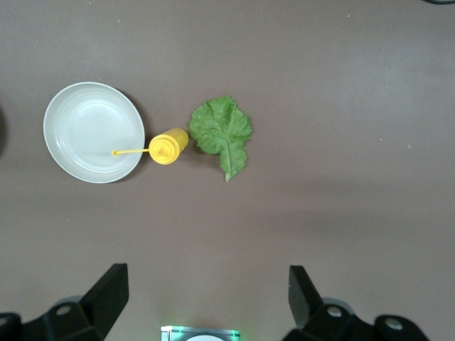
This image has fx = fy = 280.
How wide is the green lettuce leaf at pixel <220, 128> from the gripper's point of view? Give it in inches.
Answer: 4.3 inches
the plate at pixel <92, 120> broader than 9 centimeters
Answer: yes
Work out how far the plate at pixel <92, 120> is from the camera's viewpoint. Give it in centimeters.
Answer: 54.9 centimeters
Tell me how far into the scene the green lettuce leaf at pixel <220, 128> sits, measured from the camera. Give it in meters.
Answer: 0.550 meters
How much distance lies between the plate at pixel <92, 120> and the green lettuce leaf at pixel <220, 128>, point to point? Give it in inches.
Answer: 10.1 inches
